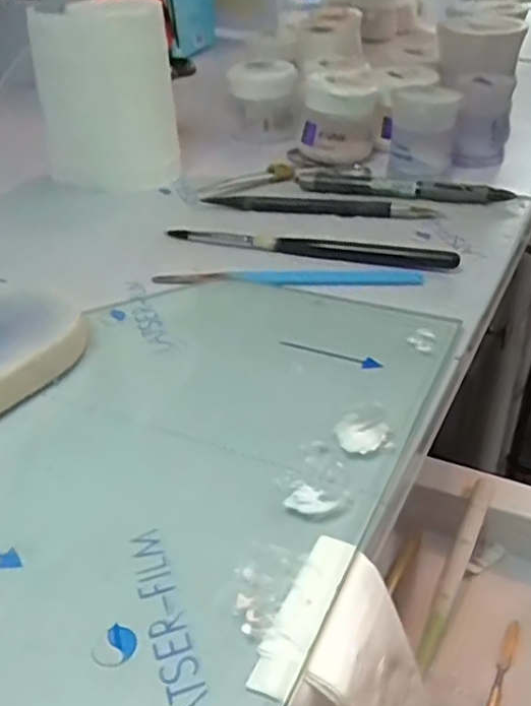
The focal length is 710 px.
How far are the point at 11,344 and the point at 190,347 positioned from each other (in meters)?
0.076

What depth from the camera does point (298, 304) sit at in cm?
35.2

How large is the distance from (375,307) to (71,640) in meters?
0.210

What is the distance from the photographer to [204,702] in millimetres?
179

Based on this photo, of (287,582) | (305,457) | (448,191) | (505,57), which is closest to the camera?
(287,582)

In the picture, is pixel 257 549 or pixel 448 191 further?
pixel 448 191

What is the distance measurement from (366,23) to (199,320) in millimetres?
657

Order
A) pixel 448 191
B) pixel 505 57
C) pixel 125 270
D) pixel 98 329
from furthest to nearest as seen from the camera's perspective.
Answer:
pixel 505 57
pixel 448 191
pixel 125 270
pixel 98 329

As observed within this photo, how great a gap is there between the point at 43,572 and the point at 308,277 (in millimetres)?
210

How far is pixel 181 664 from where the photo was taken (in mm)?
190

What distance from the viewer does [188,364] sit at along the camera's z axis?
314 mm

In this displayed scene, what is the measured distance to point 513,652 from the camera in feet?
1.237

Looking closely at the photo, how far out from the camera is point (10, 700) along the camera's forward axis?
18.4 centimetres

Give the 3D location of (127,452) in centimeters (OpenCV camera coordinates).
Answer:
(-5.2, 3.8, 26.7)

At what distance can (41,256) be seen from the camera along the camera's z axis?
41.4 cm

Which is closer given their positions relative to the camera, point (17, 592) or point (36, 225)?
point (17, 592)

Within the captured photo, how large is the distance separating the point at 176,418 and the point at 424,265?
0.169 metres

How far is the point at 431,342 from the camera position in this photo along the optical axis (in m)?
0.314

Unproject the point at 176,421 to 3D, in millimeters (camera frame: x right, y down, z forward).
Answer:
(-35, 27, 280)

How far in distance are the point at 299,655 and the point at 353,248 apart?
25.1 centimetres

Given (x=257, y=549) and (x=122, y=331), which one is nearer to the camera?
(x=257, y=549)

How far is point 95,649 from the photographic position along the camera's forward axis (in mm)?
195

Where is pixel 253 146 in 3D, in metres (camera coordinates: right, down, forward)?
(-0.008, -0.154, 0.560)
